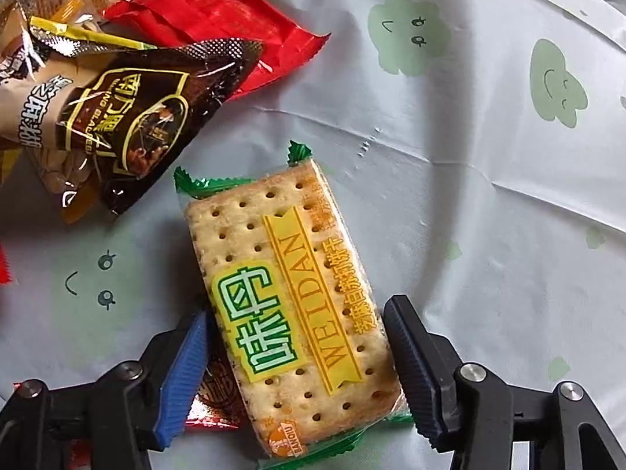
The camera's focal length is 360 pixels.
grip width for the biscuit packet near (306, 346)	1.8 inches.
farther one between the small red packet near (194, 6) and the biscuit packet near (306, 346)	The small red packet.
